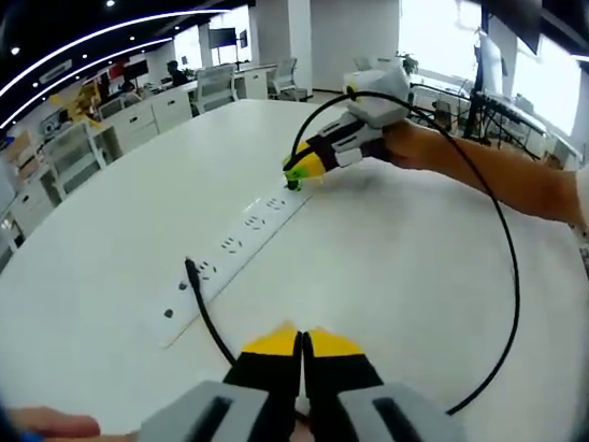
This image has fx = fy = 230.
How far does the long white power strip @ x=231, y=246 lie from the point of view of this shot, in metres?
Approximately 0.251 m.
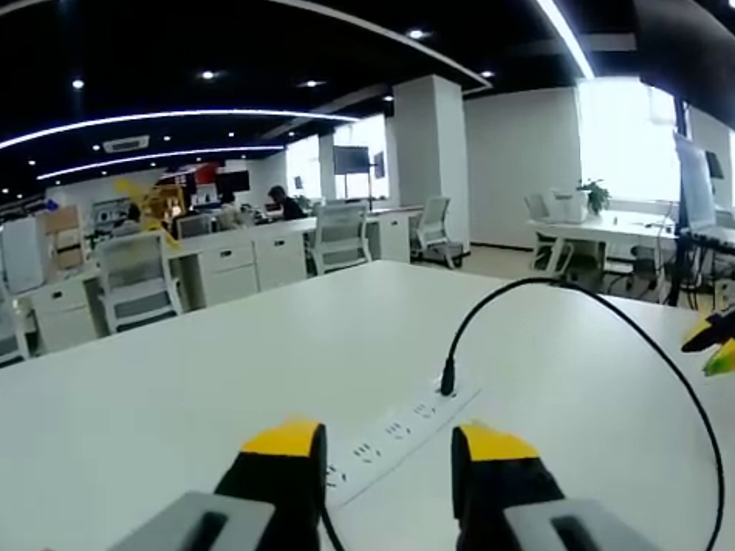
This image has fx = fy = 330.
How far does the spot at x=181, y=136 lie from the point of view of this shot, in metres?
Approximately 5.349 m.
